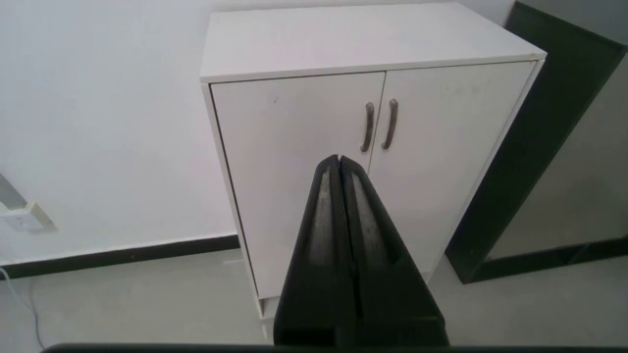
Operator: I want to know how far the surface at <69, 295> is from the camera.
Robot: 103.7 cm
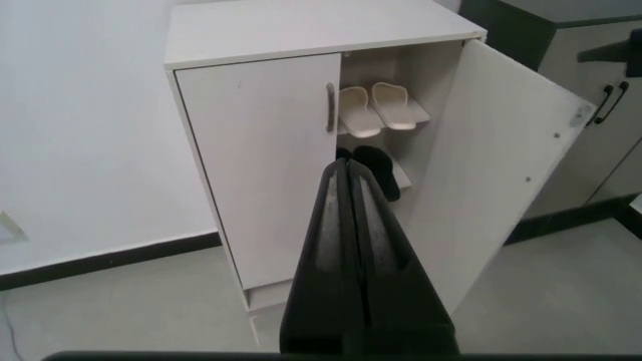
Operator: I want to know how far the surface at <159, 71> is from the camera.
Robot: 73.0 cm
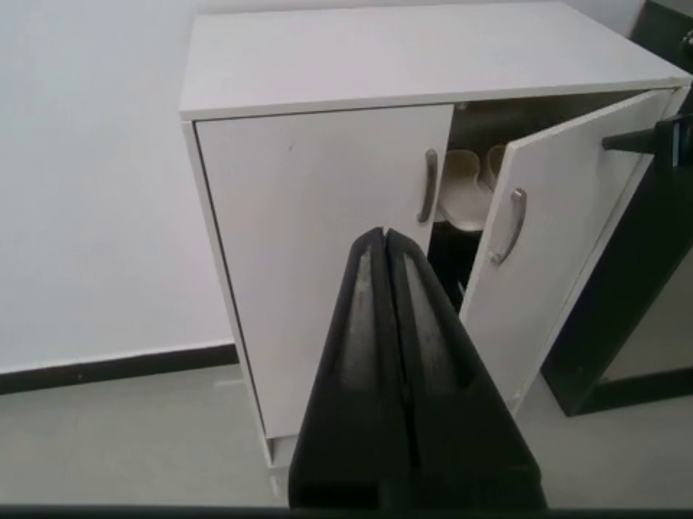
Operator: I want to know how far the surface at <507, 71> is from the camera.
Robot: 49.8 cm
